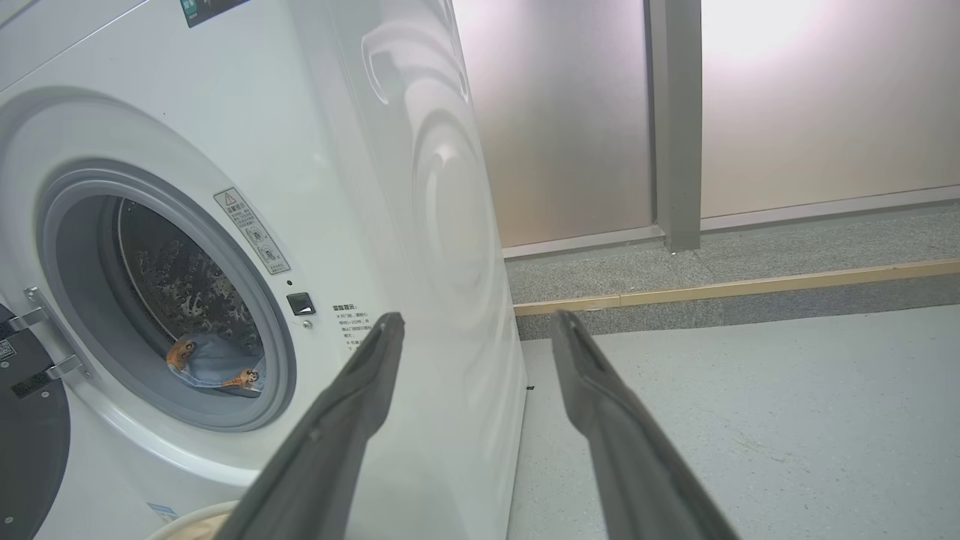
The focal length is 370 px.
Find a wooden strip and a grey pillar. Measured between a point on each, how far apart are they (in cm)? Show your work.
Wooden strip: at (851, 274), depth: about 83.2 cm
Grey pillar: at (678, 118), depth: about 97.2 cm
Difference across the image: about 53.9 cm
Depth difference = 97.2 - 83.2 = 14.0 cm
Distance = sqrt(difference across the image^2 + depth difference^2) = sqrt(53.9^2 + 14.0^2) = 55.7 cm
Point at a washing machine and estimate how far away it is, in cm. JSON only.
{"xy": [244, 190], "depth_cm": 29.1}
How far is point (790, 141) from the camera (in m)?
1.016
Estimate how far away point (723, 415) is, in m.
0.691
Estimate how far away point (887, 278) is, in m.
0.814
